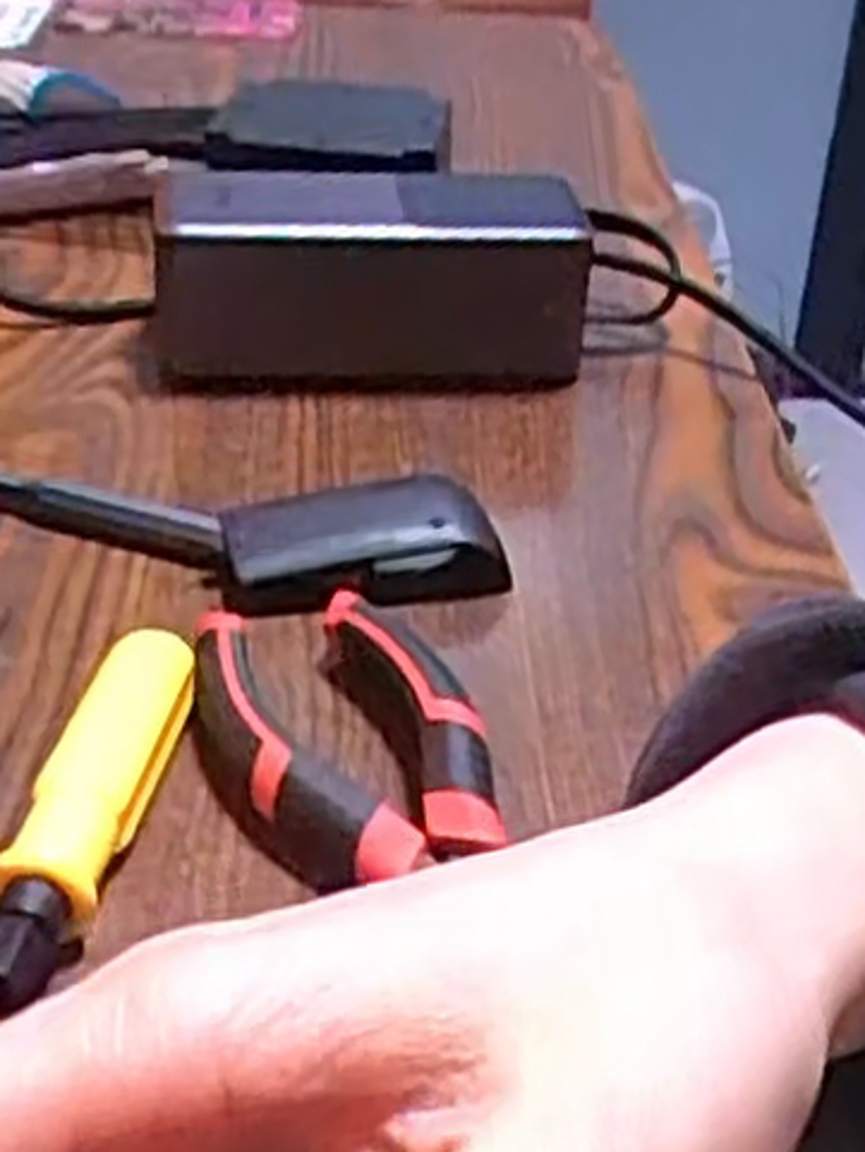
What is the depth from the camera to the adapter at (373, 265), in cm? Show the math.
Edges: (154, 276), (588, 281)
True size parallel to the image plane ≈ 13.4 cm
Size in pixels = √((588 - 154)² + (281 - 276)²) = 434 px
Focal length ≈ 1720 px
Depth = focal length × true size / size in pixels = 1720 × 13.4 / 434 = 53.1 cm
